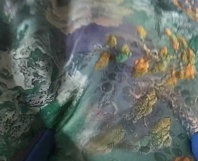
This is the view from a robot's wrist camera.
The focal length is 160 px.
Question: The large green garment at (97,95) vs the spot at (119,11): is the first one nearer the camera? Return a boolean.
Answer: true

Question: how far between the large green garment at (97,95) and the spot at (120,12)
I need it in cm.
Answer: 10.1

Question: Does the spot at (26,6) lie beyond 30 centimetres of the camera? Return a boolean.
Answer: false

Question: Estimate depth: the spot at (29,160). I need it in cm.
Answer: 7.3

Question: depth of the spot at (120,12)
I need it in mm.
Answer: 161

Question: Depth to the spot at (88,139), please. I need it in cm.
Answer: 9.2

